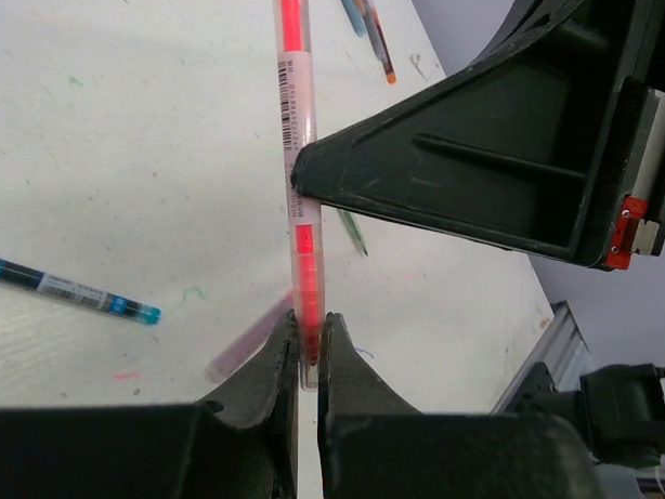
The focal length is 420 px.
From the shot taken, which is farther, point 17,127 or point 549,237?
point 17,127

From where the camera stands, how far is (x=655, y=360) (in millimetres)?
637

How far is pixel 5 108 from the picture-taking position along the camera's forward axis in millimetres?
226

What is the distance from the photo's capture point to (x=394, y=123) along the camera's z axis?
12.0 centimetres

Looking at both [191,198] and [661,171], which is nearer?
[661,171]

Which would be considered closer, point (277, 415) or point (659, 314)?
point (277, 415)

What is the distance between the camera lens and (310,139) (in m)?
0.122

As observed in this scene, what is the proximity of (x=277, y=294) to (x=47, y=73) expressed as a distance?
0.640ft

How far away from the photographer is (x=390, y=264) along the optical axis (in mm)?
412

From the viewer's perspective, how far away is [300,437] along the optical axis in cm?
27.9

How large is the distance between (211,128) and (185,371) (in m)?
0.177

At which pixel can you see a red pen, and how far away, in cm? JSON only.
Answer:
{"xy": [304, 259], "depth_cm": 12.7}

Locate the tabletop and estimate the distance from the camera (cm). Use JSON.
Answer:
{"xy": [118, 152], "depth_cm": 26.0}

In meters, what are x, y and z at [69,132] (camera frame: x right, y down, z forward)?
(-0.151, -0.067, 0.244)

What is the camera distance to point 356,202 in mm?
121

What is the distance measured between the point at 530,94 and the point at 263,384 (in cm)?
11.0

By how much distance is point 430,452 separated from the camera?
3.2 cm

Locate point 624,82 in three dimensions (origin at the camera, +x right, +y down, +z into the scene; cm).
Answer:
(8.1, -4.6, 11.4)

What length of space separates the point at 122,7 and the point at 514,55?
0.293 m
